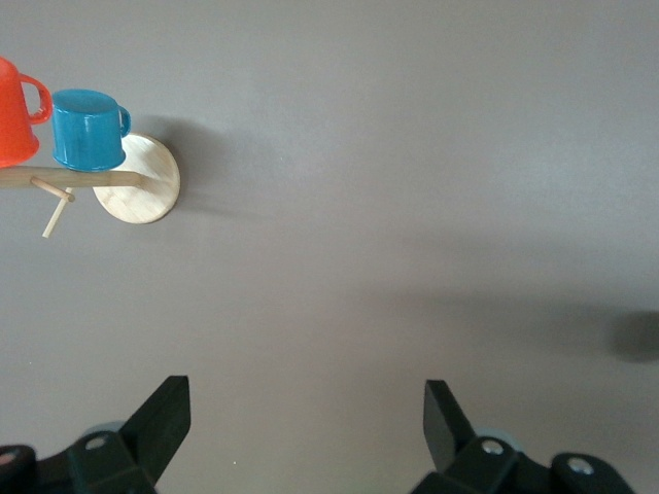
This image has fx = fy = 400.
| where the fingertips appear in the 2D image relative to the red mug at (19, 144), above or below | Below. |
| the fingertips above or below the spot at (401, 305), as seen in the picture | Below. |
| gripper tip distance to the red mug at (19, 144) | 33.5 cm. |
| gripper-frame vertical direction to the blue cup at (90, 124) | Up. |
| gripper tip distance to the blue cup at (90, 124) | 41.5 cm. |
